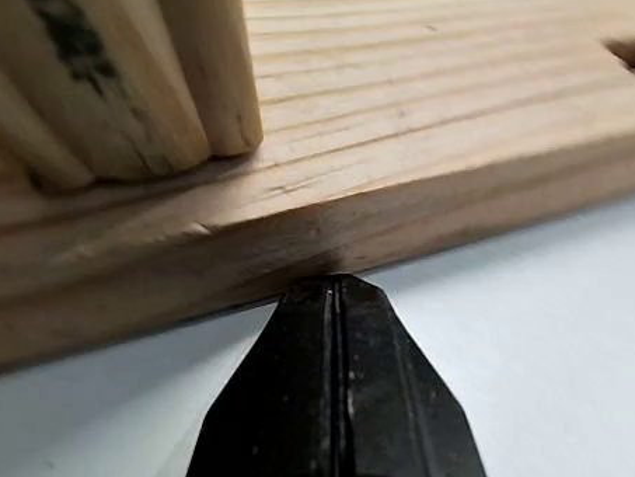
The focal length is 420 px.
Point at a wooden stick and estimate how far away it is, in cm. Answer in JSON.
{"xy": [198, 24], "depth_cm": 5.8}
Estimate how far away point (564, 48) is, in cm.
11.8
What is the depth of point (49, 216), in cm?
6.9
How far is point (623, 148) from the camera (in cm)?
10.4
